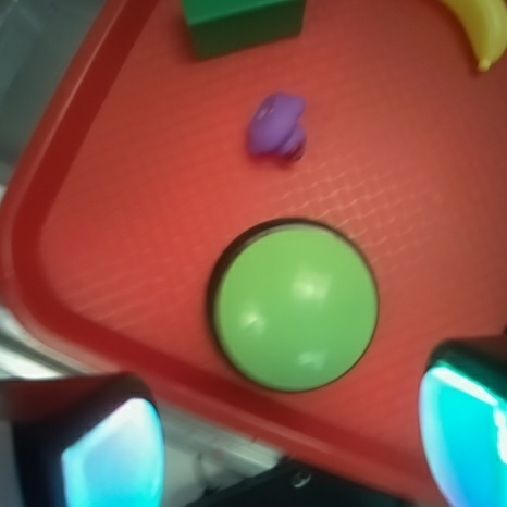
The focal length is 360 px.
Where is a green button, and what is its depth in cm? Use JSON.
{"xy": [294, 306], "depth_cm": 15.3}
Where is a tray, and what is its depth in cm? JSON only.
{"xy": [97, 218], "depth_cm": 17.9}
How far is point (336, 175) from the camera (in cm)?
19.1
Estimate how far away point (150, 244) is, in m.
0.18
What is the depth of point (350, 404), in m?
0.19
